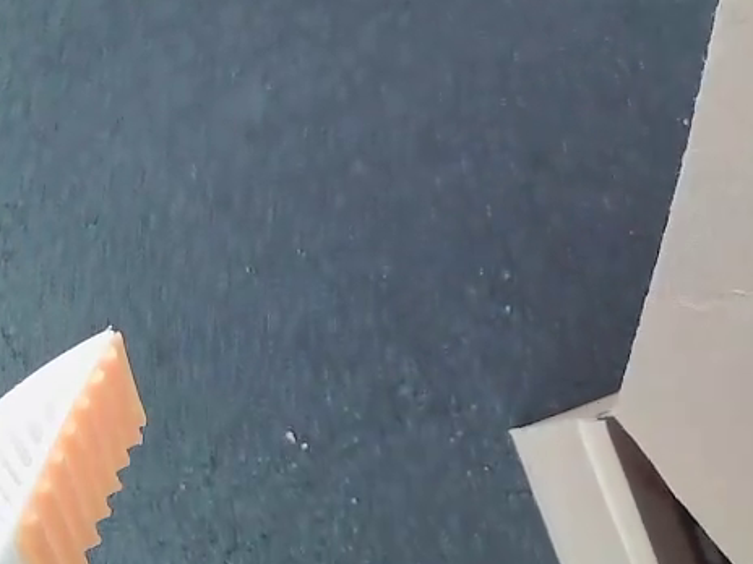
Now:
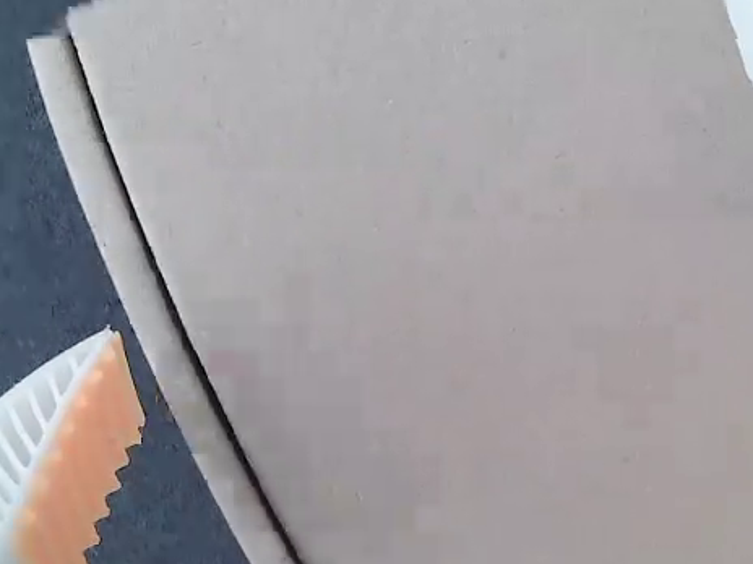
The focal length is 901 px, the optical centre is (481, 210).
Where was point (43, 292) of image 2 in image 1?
[417, 527]
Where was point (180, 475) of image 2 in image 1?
out of view
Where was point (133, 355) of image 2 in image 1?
out of view
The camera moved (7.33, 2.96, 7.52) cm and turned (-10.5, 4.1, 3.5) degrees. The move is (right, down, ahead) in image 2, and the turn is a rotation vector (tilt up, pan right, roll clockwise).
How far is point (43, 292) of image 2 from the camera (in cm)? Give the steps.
Match in image 1: (417, 527)
Lens distortion: too large to triangulate
Depth by eye ≈ 19.4 cm
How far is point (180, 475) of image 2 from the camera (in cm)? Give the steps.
Match in image 1: out of view, so can't triangulate
Depth by eye ≈ 19.9 cm
